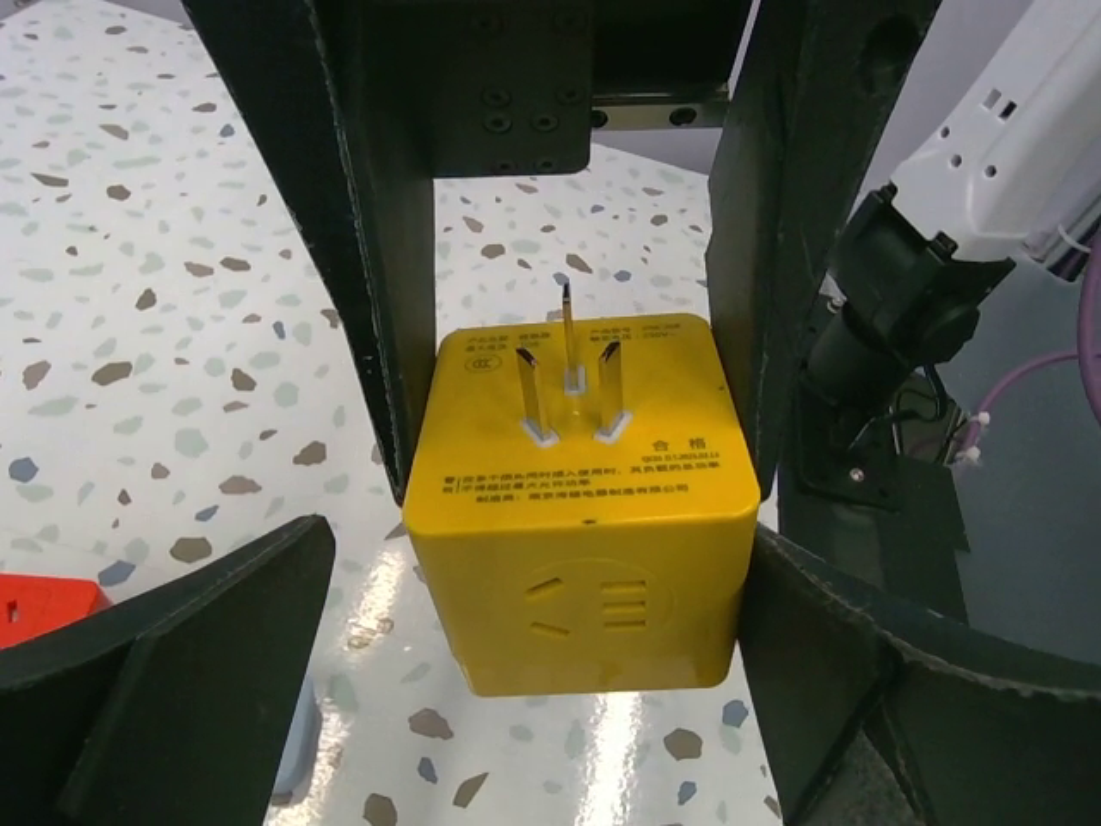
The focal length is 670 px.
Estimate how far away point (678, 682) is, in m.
0.142
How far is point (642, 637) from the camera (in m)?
0.130
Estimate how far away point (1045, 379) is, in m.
0.544
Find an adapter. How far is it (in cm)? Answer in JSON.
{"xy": [582, 499], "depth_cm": 11.3}
